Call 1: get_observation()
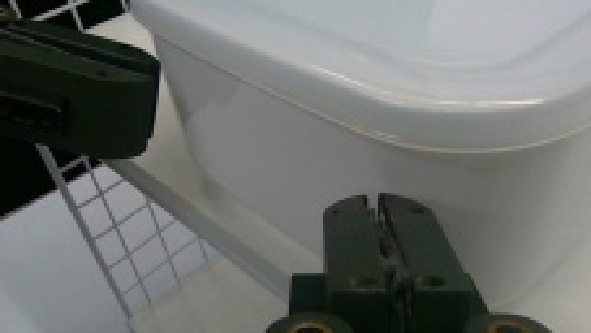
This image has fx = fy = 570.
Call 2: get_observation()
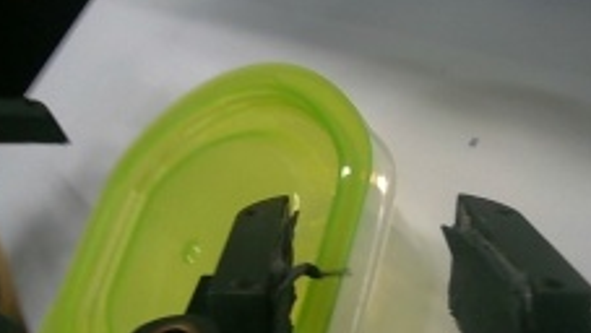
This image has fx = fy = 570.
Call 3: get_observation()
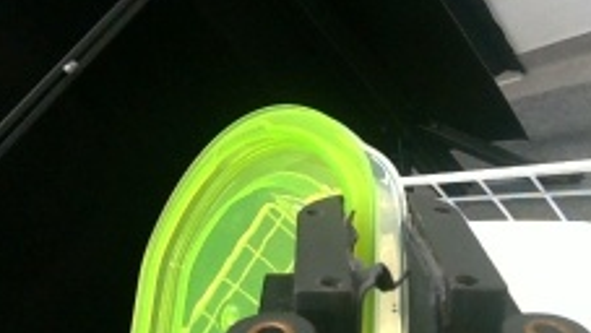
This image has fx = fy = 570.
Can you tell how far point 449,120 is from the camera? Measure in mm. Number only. 1553
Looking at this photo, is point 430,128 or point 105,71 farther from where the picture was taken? point 430,128
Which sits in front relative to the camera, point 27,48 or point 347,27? point 27,48
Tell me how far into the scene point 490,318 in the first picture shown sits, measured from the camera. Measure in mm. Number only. 71
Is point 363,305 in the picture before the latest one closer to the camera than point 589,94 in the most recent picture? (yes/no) Yes
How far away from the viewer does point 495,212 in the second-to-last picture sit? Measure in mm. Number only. 97
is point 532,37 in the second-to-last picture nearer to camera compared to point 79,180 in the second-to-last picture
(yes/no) Yes
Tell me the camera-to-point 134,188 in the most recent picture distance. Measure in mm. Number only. 1196
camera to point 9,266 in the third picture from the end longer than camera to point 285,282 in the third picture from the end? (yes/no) Yes
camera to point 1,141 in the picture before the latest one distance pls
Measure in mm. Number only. 265
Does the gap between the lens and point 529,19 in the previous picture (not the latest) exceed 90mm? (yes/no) Yes
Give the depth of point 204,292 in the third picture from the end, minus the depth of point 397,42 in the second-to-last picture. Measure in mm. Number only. 174
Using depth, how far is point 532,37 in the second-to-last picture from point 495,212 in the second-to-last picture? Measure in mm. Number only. 100
